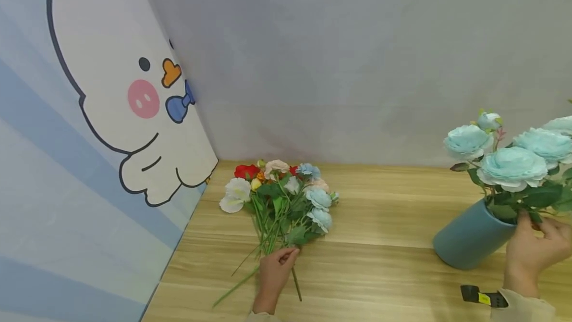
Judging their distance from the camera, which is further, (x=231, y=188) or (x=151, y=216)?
(x=231, y=188)

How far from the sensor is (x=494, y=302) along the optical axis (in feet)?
1.16

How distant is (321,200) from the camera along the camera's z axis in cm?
61.3

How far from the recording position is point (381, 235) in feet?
1.99

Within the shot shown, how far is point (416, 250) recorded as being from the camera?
56.8 cm

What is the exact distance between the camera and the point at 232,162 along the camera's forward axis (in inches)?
34.67

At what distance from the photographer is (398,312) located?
483 millimetres

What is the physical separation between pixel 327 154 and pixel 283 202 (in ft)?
0.79

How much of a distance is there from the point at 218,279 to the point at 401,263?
42.7 cm

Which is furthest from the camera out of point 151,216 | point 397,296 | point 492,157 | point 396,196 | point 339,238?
point 396,196

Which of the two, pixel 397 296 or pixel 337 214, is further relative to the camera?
pixel 337 214

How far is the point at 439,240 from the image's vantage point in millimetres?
525

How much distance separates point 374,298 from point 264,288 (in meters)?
0.23

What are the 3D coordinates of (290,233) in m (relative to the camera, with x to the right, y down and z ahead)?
(0.011, 0.197, 0.594)

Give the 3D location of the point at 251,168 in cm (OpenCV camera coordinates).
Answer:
(-10.6, 2.7, 77.0)

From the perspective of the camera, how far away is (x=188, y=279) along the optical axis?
1.907 feet

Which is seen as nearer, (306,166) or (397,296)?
(397,296)

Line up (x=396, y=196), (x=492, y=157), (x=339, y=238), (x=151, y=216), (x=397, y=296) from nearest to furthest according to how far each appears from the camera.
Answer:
(x=492, y=157)
(x=397, y=296)
(x=151, y=216)
(x=339, y=238)
(x=396, y=196)

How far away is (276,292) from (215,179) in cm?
45.9

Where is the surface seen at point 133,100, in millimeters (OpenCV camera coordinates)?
(-305, -133, 506)

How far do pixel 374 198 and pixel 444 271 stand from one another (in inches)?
9.72

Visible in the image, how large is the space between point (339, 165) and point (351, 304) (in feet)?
1.45

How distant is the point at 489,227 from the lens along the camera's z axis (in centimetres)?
40.8
